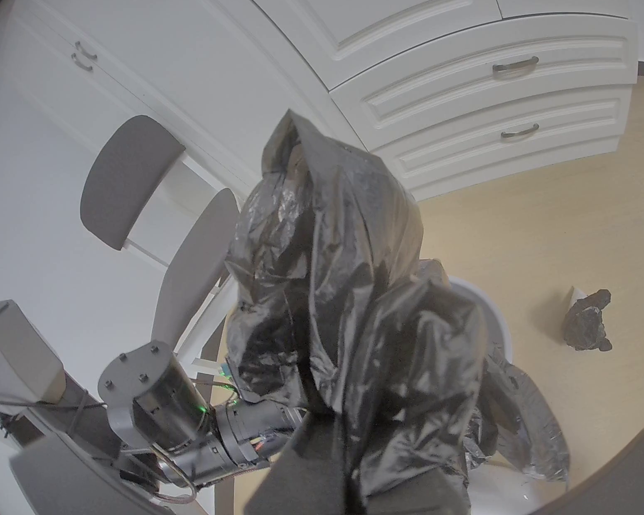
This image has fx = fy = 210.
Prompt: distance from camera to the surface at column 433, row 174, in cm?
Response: 55.8 centimeters.

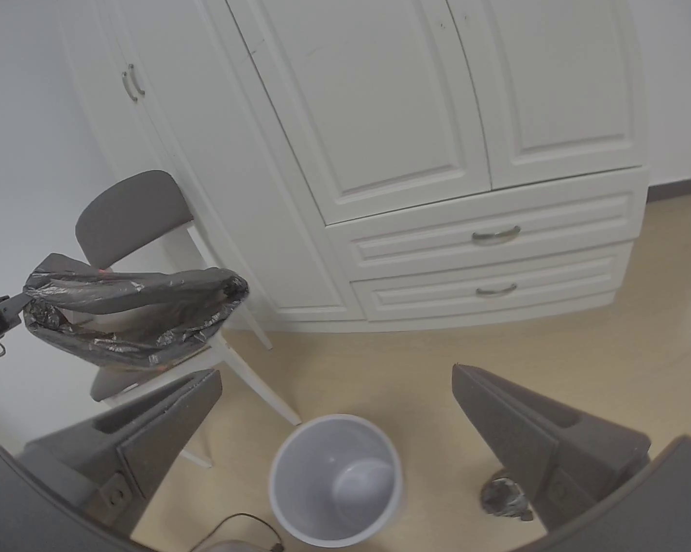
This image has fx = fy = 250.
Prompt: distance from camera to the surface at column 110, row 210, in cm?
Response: 54.3 centimeters.

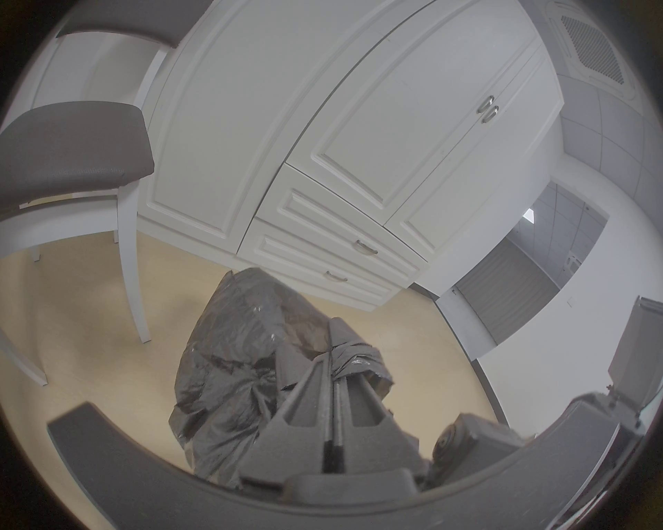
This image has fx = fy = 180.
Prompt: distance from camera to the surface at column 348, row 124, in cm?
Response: 39.2 centimeters.

